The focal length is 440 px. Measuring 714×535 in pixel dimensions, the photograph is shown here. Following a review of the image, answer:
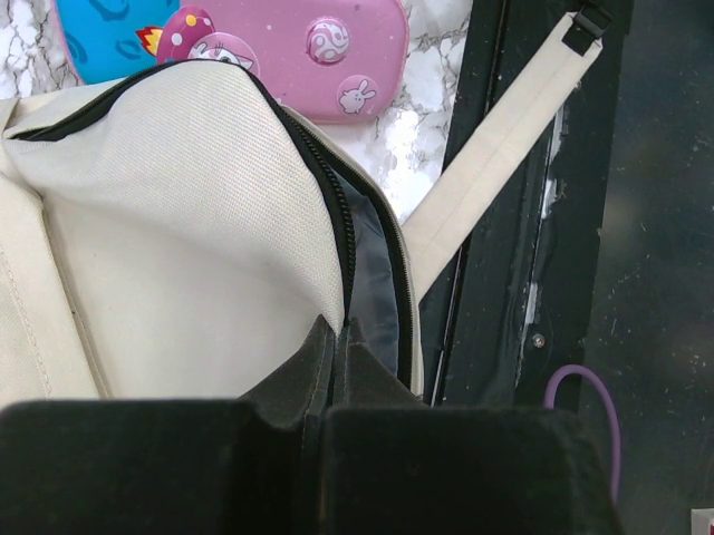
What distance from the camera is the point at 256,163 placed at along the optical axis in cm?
12.8

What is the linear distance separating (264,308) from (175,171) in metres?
0.058

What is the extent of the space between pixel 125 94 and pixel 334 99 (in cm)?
17.8

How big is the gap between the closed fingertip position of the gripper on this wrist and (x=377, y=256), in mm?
138

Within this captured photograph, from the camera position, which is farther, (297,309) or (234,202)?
(297,309)

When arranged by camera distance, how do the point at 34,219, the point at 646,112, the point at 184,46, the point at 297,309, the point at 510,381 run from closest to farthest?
the point at 297,309 < the point at 34,219 < the point at 184,46 < the point at 510,381 < the point at 646,112

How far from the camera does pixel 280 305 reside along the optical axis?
0.528 feet

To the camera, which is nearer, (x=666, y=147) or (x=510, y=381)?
(x=510, y=381)

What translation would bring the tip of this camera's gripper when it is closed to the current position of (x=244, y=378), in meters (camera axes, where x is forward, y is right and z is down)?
(0.037, -0.043, 0.026)

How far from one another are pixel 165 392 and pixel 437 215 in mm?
244

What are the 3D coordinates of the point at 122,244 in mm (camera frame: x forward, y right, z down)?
(194, -107, -13)

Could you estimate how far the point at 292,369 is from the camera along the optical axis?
0.098 m

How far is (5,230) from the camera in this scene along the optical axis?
20.5cm

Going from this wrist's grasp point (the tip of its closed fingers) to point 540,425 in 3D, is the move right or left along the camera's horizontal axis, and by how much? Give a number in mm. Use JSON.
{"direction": "right", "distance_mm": 20}

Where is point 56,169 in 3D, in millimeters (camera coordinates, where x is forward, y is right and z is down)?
(188, -132, -45)

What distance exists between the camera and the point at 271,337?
0.171 m

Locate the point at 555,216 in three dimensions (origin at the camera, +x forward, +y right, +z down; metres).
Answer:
(0.386, 0.173, -0.050)

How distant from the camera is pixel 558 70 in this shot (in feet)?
1.295

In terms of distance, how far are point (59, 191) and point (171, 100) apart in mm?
87

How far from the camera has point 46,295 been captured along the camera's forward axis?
0.682ft

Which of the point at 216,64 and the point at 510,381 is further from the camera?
the point at 510,381

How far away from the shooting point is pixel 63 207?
203mm

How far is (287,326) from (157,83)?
96 mm

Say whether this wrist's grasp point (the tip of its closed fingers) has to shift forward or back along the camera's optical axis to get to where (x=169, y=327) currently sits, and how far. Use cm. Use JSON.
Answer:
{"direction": "forward", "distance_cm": 4.8}

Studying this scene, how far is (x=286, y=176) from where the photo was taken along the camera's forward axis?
0.126 m

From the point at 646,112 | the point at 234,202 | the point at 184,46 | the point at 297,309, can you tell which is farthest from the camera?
the point at 646,112

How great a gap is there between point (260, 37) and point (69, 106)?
12.3cm
